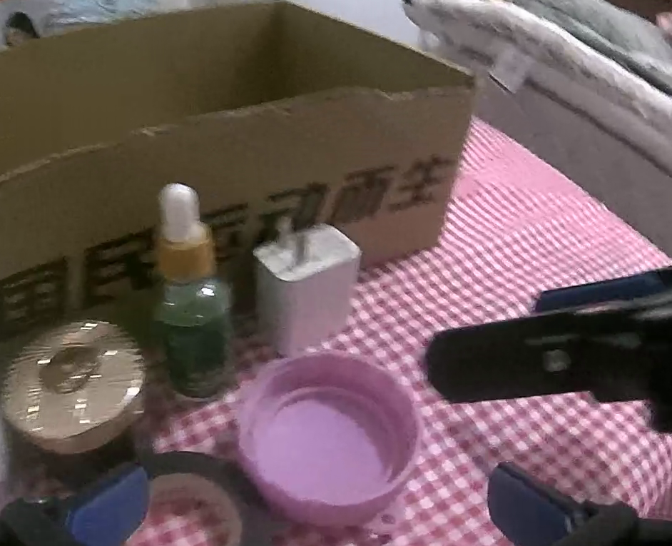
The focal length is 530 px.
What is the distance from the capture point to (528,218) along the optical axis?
0.37 m

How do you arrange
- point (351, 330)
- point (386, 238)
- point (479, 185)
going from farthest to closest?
point (479, 185) → point (386, 238) → point (351, 330)

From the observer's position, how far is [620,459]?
21.6 cm

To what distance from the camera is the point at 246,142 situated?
0.21 m

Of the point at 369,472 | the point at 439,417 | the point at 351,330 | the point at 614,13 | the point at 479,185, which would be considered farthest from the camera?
the point at 614,13

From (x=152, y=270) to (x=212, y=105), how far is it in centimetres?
23.8

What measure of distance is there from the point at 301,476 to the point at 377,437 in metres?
0.04

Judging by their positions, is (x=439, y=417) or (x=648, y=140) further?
(x=648, y=140)

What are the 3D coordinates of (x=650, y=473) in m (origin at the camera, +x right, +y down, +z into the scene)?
(0.152, 0.090, 0.210)

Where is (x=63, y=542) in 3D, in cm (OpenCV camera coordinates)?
(-4.8, 4.6, 7.6)

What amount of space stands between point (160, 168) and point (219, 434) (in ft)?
0.36

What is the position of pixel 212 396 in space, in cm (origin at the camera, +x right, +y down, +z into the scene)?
(-5.4, 5.4, 22.7)

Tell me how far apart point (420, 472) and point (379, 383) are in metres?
0.04

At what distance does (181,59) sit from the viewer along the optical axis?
1.232 feet

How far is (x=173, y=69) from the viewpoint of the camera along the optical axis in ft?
1.24

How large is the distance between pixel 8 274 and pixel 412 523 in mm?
184

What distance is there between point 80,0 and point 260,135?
5.629 ft

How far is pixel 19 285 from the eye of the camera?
182mm

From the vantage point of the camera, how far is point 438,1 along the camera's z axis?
77.5 cm

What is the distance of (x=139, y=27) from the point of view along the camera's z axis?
343 mm

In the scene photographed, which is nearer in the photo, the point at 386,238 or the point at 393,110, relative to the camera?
the point at 393,110

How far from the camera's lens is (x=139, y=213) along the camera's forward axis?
19.8 centimetres

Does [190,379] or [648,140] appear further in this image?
[648,140]
